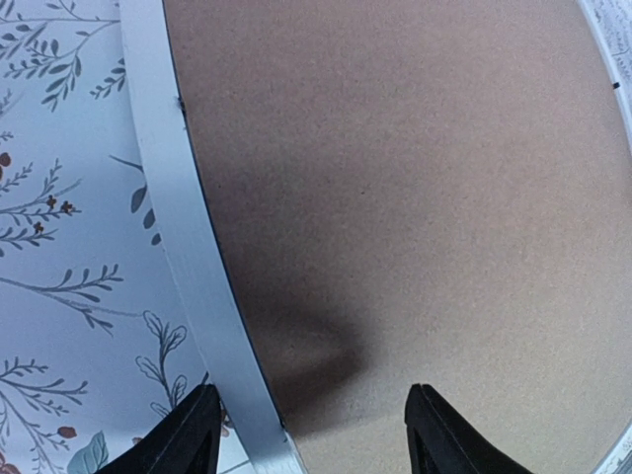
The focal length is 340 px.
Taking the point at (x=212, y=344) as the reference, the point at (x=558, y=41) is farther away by 6.5 centimeters.
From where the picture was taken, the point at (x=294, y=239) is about 10.5 centimeters away.
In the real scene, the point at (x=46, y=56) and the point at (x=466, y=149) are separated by 17.1 centimeters, point to point.
